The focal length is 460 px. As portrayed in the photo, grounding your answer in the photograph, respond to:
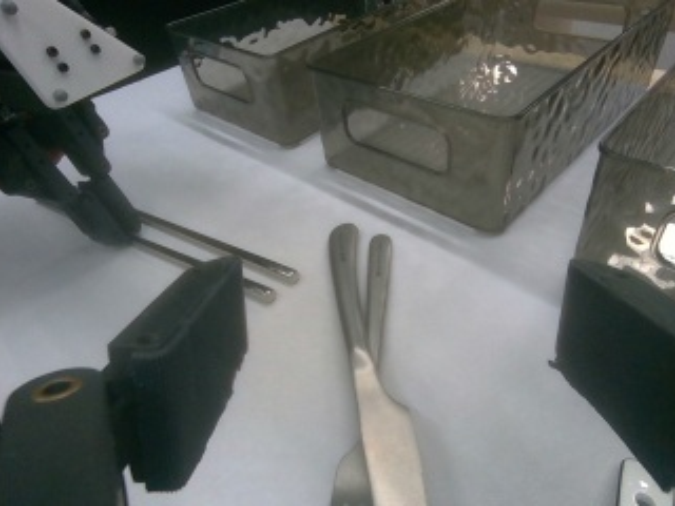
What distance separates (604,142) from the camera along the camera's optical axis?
0.194 meters

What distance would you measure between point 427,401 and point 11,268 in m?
0.279

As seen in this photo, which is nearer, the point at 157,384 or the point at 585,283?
the point at 157,384

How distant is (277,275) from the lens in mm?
271

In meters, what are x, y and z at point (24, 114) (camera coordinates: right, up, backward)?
(-0.169, 0.075, -0.254)

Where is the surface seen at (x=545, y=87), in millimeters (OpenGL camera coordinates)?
(188, 150, -405)

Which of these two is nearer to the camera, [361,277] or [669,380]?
[669,380]

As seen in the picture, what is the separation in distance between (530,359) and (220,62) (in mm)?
322

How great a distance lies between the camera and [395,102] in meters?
0.261

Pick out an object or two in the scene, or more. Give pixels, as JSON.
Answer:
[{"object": "chopsticks", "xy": [252, 260]}]

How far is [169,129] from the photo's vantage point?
1.424 ft

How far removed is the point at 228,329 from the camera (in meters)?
0.091

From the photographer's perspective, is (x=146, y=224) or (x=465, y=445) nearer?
(x=465, y=445)

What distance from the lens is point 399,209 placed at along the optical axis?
0.302 metres

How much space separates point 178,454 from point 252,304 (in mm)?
186

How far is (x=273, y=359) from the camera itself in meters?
0.227

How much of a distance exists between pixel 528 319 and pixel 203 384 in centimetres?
18.6

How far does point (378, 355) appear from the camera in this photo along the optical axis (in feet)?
0.711
